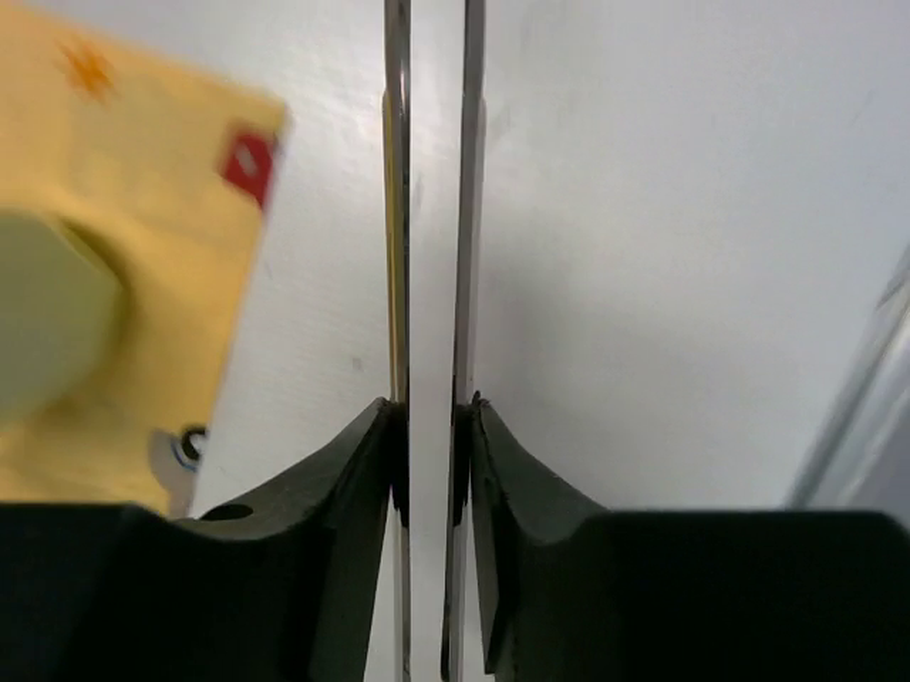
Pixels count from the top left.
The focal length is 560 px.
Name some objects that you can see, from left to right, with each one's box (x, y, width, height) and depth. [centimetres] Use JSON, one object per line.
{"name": "pale green object", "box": [0, 210, 125, 213], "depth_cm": 18.9}
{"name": "orange paper sheet", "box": [0, 1, 286, 508], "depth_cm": 21.5}
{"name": "silver metal bar", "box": [382, 0, 29, 682], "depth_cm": 20.8}
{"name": "silver metal bar", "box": [441, 0, 44, 682], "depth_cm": 21.0}

